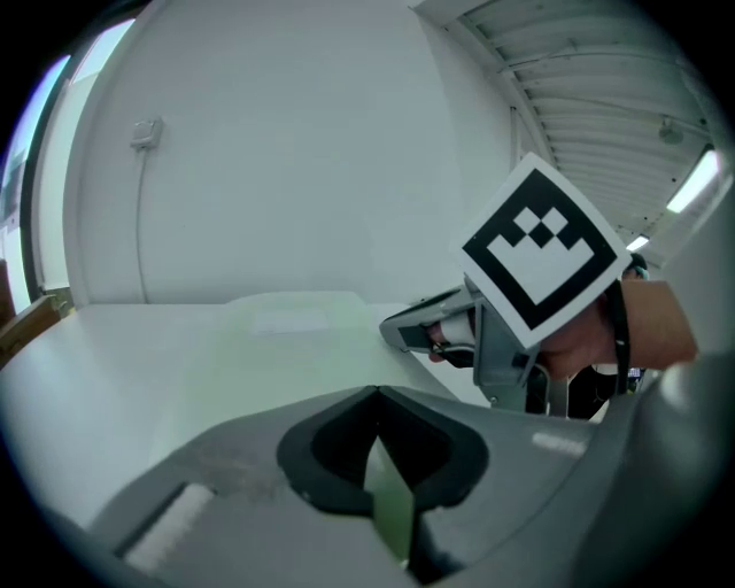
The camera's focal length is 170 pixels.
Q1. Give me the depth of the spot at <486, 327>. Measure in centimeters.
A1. The depth is 8.3 cm.

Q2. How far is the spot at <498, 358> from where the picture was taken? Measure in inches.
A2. 3.3 in, roughly.

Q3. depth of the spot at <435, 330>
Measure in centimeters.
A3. Roughly 12.5 cm.

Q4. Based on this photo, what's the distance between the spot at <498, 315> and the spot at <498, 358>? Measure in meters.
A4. roughly 0.031 m

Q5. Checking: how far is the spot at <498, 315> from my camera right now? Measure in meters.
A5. 0.071 m from the camera.

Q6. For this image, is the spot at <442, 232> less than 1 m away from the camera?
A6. Yes.

